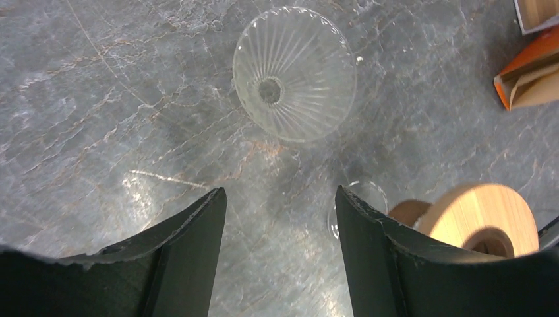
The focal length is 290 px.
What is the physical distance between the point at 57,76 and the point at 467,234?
320 millimetres

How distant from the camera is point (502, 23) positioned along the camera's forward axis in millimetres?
387

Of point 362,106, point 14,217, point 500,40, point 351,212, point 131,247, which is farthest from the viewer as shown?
point 500,40

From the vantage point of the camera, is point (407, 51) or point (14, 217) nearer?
point (14, 217)

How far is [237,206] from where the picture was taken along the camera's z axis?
0.278 meters

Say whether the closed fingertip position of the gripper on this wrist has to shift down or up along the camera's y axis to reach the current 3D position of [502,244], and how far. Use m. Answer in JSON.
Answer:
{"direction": "down", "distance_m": 0.041}

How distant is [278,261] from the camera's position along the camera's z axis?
29.8 cm

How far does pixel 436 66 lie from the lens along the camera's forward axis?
352 mm

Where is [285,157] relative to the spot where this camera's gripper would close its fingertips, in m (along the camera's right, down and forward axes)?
(0.004, -0.020, 0.143)

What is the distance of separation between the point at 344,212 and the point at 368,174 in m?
0.211

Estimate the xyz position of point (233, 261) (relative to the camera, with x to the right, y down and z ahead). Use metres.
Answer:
(-0.050, 0.101, 0.282)

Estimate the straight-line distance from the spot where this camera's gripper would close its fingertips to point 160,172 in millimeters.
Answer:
149

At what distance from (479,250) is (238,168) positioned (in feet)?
0.666

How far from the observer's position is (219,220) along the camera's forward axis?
0.435ft

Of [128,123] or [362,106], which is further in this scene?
[362,106]

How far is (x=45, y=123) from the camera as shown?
22.0 cm

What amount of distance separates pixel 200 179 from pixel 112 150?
0.076 meters

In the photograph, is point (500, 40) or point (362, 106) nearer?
point (362, 106)

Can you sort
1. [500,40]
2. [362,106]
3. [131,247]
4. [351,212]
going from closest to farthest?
[131,247], [351,212], [362,106], [500,40]

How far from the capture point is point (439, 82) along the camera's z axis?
356mm

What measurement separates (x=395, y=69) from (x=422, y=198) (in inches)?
6.50

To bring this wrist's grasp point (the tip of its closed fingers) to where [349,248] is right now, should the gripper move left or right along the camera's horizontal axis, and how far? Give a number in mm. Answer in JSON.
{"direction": "right", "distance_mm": 30}

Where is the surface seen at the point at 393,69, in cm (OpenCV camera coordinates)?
(12.7, -10.5, 33.0)

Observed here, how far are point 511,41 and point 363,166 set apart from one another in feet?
0.970

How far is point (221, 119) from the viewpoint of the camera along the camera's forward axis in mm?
266

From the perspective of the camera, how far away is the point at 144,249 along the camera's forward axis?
0.242ft

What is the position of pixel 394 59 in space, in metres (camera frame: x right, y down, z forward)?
(0.128, -0.116, 0.329)
